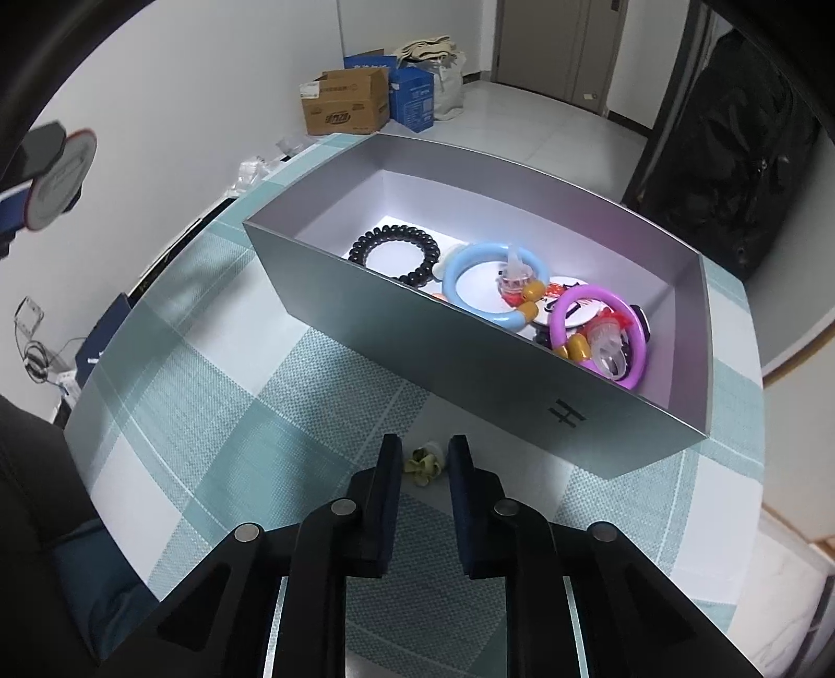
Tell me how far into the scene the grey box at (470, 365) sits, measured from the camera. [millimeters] approx. 102 millimeters
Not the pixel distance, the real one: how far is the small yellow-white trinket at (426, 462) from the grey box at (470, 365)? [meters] approx. 0.042 meters
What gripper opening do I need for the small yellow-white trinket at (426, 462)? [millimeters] approx. 16 millimeters
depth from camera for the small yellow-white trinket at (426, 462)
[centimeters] approx. 11.8 centimeters
